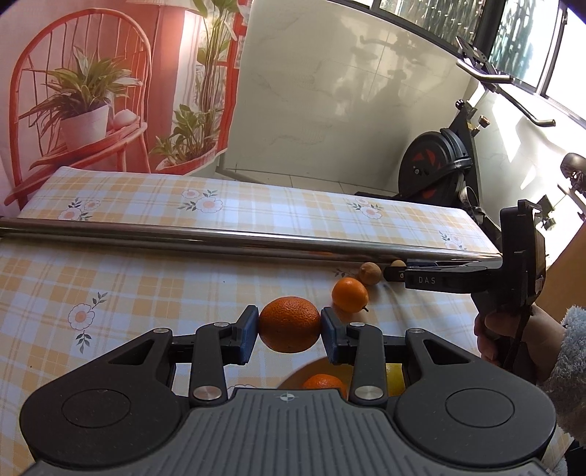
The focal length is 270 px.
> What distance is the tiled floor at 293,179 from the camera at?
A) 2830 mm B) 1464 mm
B
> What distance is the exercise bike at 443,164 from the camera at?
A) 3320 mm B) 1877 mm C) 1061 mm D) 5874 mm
C
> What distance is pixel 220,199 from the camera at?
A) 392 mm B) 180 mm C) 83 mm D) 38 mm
A
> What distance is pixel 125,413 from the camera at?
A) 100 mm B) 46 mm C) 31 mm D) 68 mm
B
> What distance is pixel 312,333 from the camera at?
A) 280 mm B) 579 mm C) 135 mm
C
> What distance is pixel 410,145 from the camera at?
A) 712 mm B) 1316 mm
B
